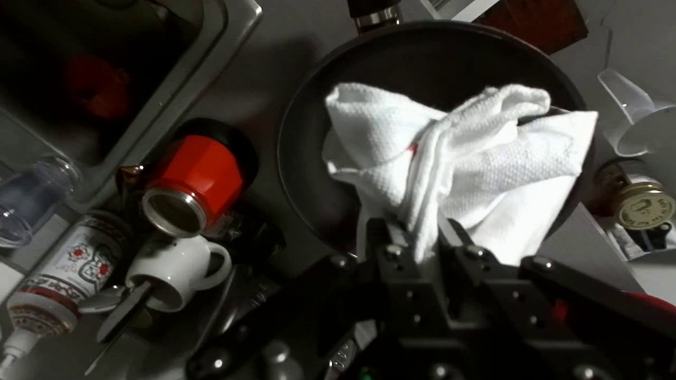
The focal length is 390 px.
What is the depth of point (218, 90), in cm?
45.0
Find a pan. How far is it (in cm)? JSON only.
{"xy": [433, 61], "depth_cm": 36.1}
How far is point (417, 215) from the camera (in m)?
0.145
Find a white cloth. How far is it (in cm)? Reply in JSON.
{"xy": [428, 160], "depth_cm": 14.7}
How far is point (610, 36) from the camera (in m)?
0.477
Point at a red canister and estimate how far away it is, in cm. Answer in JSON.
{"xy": [207, 165], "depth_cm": 44.0}
